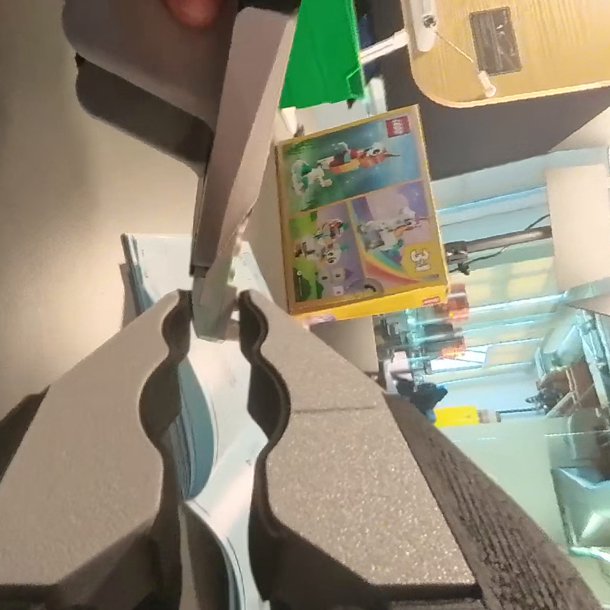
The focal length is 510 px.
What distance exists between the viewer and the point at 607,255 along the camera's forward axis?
0.833 metres

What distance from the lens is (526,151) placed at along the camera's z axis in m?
2.398

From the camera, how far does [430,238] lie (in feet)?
1.608

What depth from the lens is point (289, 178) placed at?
545 millimetres

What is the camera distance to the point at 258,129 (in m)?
0.139

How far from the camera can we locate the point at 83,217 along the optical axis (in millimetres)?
192

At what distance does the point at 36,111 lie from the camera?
0.176 metres

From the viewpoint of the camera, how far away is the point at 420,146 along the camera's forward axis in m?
0.524
